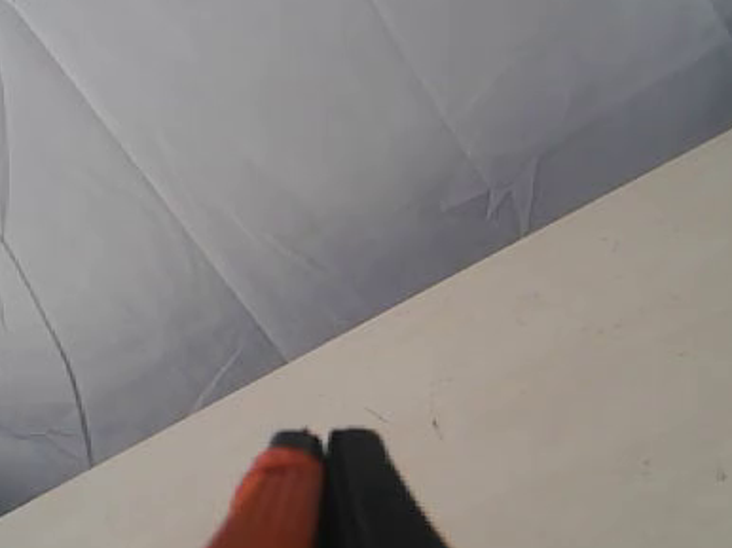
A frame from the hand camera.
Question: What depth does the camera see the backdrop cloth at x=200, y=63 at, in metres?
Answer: 0.770 m

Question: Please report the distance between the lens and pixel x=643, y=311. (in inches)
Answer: 21.1 in

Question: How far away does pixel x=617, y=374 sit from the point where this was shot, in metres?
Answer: 0.501 m

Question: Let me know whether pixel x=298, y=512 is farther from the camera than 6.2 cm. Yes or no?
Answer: yes

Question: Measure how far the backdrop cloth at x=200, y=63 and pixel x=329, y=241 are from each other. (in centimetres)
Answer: 19.3 cm

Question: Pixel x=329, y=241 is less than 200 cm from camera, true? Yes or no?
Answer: yes

